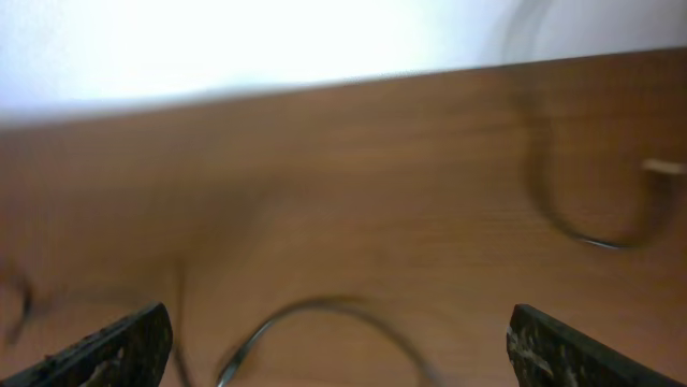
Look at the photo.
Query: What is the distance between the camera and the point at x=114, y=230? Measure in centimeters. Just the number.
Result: 44.7
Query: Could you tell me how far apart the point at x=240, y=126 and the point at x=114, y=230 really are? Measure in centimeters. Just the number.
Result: 21.3
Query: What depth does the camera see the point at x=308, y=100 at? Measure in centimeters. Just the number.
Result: 49.7
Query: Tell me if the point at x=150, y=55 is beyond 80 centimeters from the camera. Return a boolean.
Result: false
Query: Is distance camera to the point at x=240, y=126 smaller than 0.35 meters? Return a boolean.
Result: false
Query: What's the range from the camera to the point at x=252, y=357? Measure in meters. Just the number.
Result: 0.351
